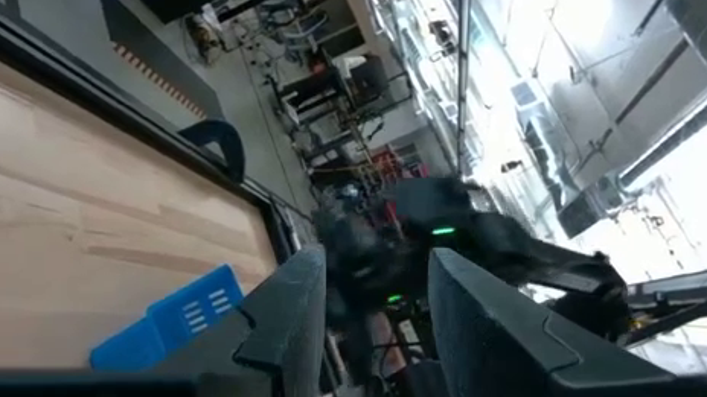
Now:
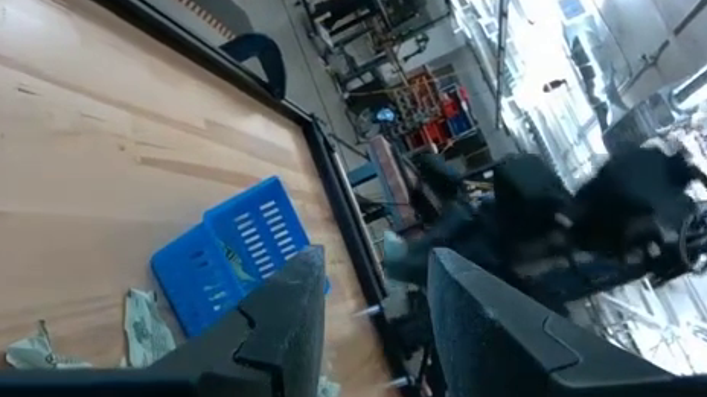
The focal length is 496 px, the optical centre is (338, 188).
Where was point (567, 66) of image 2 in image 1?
[522, 148]
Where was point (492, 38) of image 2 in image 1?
[453, 120]
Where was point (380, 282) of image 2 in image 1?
[335, 368]
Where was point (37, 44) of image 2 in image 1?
out of view
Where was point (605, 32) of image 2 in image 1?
[555, 119]
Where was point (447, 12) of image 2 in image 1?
[409, 95]
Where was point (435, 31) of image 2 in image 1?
[397, 112]
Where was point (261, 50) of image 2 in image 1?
[221, 135]
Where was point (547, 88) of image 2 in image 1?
[505, 169]
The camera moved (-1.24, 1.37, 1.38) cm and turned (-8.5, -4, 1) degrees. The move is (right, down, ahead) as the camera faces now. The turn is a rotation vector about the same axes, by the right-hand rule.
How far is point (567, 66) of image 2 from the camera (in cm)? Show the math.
In image 1: (522, 148)
Lens distortion: small
With the camera's turn undone = (522, 148) rotated by (8.5, 4, -1) degrees = (566, 66)
Shift in x = 566 - 567 = -1 px, too small to triangulate
Depth ≈ 420.6 cm
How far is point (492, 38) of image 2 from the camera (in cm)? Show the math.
In image 1: (453, 120)
Lens distortion: small
With the camera's turn undone = (453, 120) rotated by (8.5, 4, -1) degrees = (493, 38)
Shift in x = 493 - 492 = 1 px, too small to triangulate
Depth ≈ 433.3 cm
